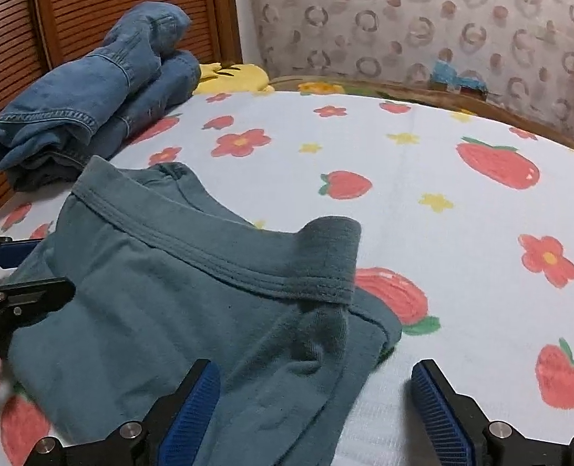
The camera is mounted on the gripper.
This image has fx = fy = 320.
the surface at (x=432, y=16) range from camera (m)	1.432
camera range gap the surface at (x=467, y=105) over the surface at (x=83, y=294) (m)	0.956
farther from lens, the surface at (x=187, y=356) or the surface at (x=518, y=217)	surface at (x=518, y=217)
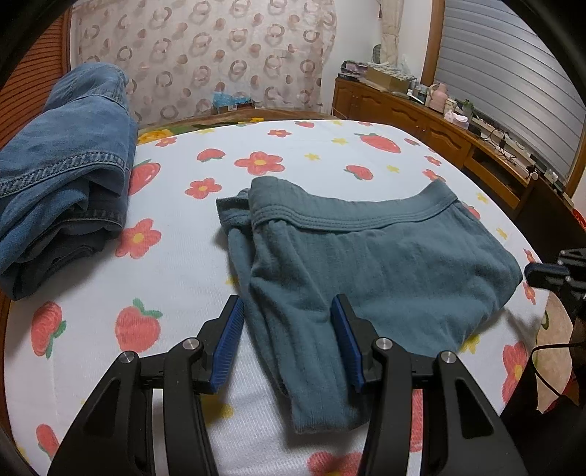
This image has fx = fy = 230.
the surface at (x=398, y=83) range from camera (m)	1.267
camera range gap the surface at (x=464, y=235) over the surface at (x=295, y=327) (m)	0.056
farther from lens, the surface at (x=389, y=100) or the surface at (x=425, y=375)	surface at (x=389, y=100)
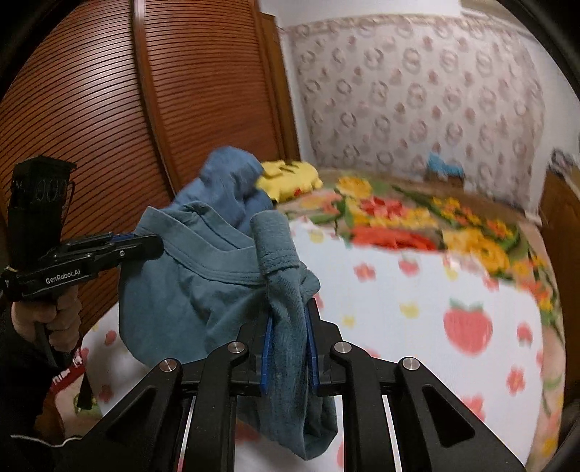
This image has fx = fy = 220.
the surface at (x=177, y=251) range from camera (m)	0.182
camera range gap the surface at (x=434, y=108) over the surface at (x=252, y=177) (m)	0.835
farther from lens, the surface at (x=428, y=332) or the surface at (x=194, y=109)	surface at (x=194, y=109)
